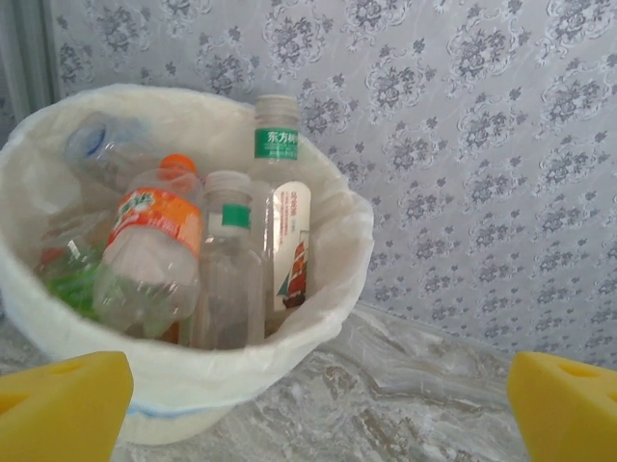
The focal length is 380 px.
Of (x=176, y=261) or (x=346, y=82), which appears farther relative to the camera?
(x=346, y=82)

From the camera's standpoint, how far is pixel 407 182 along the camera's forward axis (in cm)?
48.8

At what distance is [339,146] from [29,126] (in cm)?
30.7

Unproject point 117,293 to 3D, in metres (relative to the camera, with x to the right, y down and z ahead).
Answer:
(-0.115, 0.036, 0.221)

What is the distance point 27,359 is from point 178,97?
34.7 centimetres

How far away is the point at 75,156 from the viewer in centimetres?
30.3

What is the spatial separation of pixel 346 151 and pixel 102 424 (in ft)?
1.369

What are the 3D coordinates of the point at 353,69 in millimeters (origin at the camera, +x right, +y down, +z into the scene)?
(42, -170, 395)

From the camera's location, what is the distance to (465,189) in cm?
48.5

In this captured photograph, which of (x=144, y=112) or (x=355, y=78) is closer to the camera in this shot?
(x=144, y=112)

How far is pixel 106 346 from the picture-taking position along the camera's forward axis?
197 mm

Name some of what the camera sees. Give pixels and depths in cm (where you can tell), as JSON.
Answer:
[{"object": "bag-lined bin", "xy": [352, 236], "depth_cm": 31.3}, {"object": "small clear plastic bottles", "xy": [154, 255]}]

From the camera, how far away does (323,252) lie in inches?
12.95

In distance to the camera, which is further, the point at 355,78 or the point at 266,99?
the point at 355,78

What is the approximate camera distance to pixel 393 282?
0.633 m

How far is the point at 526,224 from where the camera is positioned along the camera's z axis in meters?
0.514

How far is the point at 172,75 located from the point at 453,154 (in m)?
0.338

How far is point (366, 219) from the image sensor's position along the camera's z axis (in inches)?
12.72
